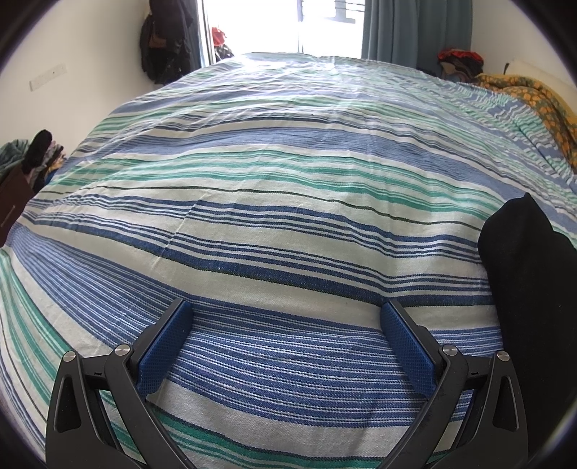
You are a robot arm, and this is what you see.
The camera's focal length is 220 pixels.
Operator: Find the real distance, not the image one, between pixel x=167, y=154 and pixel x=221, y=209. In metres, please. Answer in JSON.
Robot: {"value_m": 0.145}
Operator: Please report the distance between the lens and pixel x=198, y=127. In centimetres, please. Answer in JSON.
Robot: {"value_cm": 26.3}
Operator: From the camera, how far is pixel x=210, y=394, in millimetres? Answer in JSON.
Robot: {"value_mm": 73}
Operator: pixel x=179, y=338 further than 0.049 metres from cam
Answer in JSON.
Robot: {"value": true}
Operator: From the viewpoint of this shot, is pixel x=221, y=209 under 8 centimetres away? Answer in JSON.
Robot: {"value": false}
